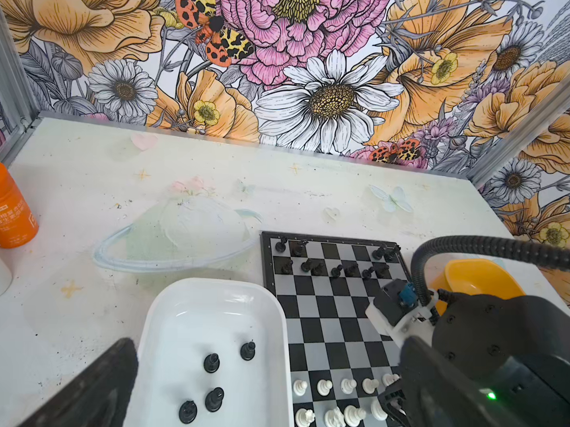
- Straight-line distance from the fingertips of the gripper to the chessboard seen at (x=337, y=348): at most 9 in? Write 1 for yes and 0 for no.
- 0
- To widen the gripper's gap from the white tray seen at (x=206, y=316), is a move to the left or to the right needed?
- Right
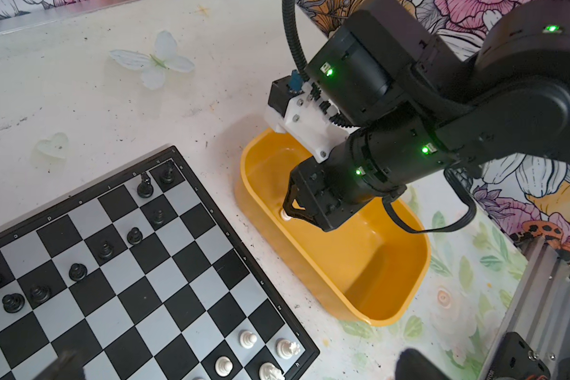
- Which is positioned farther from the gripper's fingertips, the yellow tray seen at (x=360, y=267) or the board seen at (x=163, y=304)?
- The yellow tray
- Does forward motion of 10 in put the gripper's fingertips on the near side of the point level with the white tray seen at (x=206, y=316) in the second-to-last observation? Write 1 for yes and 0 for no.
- 0
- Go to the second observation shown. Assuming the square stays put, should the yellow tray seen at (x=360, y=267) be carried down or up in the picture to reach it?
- Down
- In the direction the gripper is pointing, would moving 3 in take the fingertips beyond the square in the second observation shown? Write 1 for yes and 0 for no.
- 0
